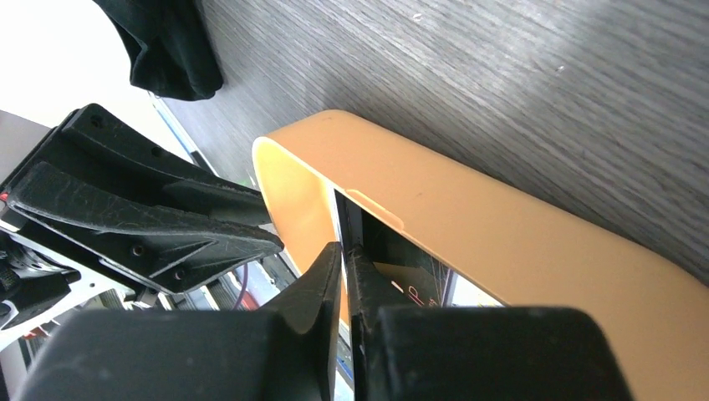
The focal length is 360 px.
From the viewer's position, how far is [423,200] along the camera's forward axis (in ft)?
0.346

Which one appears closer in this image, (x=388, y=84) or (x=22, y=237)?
(x=388, y=84)

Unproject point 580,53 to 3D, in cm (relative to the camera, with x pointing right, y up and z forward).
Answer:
(5.3, 3.5, 8.2)

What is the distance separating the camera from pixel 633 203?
88mm

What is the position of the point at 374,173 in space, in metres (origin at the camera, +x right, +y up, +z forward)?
(0.008, 0.010, 0.118)

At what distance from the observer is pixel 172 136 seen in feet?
2.154

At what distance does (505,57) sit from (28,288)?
0.333 metres

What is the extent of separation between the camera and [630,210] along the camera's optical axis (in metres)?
0.090

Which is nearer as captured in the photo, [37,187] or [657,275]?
[657,275]

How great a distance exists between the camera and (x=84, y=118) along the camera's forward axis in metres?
0.185

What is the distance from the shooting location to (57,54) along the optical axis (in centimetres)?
53.6

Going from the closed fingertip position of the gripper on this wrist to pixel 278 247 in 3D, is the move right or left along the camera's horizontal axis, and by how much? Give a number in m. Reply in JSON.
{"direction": "left", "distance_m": 0.036}

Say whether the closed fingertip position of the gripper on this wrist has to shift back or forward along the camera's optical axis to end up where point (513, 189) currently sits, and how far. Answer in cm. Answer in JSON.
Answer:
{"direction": "back", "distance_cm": 4.1}

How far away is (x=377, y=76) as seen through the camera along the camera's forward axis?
0.141 m

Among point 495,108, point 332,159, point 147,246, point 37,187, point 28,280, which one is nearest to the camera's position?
point 495,108

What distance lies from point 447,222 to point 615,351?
0.045 m

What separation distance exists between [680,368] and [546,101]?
0.064 m

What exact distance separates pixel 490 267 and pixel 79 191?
0.185 meters

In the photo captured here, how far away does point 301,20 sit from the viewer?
0.538 feet

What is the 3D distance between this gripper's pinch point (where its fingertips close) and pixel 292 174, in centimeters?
6.2

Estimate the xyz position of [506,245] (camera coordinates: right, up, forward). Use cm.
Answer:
(3.9, -1.0, 8.9)

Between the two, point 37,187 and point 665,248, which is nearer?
point 665,248

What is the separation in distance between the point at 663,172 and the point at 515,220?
0.033 metres

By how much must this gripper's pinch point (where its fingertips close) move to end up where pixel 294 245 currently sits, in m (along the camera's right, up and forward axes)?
(-0.029, -0.005, 0.063)

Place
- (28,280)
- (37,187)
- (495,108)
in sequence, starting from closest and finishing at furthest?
(495,108) → (37,187) → (28,280)

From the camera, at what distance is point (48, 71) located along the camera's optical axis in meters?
0.544

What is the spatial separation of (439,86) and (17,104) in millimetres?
694
